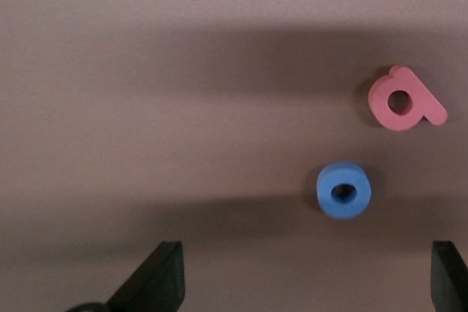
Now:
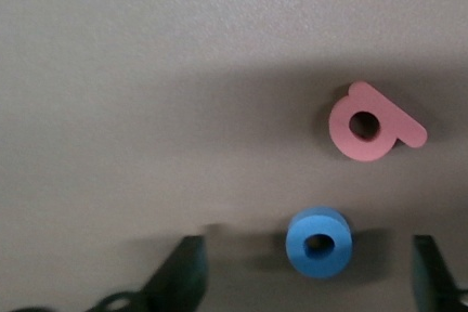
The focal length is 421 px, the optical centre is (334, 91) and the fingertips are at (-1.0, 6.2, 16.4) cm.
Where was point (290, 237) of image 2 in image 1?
[320, 184]
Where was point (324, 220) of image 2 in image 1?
[350, 173]
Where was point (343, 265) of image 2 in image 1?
[362, 210]
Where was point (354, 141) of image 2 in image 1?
[389, 113]
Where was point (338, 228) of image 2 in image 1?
[361, 180]
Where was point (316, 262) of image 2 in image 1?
[340, 206]
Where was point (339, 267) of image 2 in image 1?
[358, 210]
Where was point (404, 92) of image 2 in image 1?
[434, 76]
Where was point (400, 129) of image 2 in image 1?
[427, 108]
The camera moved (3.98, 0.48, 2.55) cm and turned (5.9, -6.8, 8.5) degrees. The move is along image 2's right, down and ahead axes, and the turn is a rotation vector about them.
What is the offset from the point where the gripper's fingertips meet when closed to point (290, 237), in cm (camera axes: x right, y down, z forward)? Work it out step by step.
Same point in image 1: (320, 184)
Lens distortion: small
Without the rotation = (320, 184) rotated by (-5.9, 6.8, -8.5) degrees = (388, 229)
Disparity in x = 388 - 290 = 98 px
Pixels from centre = 388 - 334 = 54 px
Depth = (focal length * move right - pixels from centre * move ahead) / disparity = (421 * 3.98 - 54 * 2.55) / 98 = (1675.58 - 137.7) / 98 = 1537.88 / 98 = 15.7 cm
Right of the camera = (x - centre x) * depth / focal length = (290 - 334) * 15.7 / 421 = -1.6 cm
Down from the camera = (y - centre y) * depth / focal length = (237 - 91) * 15.7 / 421 = 5.4 cm
From the fingertips = (right, down, depth) - fingertips = (-1.6, 5.4, 15.7) - (-1.0, 6.2, 16.4) = (-0.6, -0.8, -0.7) cm
Between the fingers? yes
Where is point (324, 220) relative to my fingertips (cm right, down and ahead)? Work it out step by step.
Same point in image 1: (350, 173)
Lens distortion: small
Without the rotation = (350, 173) rotated by (-5.9, 6.8, -8.5) degrees = (417, 213)
Disparity in x = 417 - 324 = 93 px
Pixels from centre = 417 - 334 = 83 px
Depth = (focal length * move right - pixels from centre * move ahead) / disparity = (421 * 3.98 - 83 * 2.55) / 93 = (1675.58 - 211.65) / 93 = 1463.93 / 93 = 15.7 cm
Right of the camera = (x - centre x) * depth / focal length = (324 - 334) * 15.7 / 421 = -0.4 cm
Down from the camera = (y - centre y) * depth / focal length = (220 - 91) * 15.7 / 421 = 4.8 cm
From the fingertips = (right, down, depth) - fingertips = (-0.4, 4.8, 15.7) - (-1.0, 6.2, 16.4) = (0.6, -1.4, -0.7) cm
Between the fingers? maybe
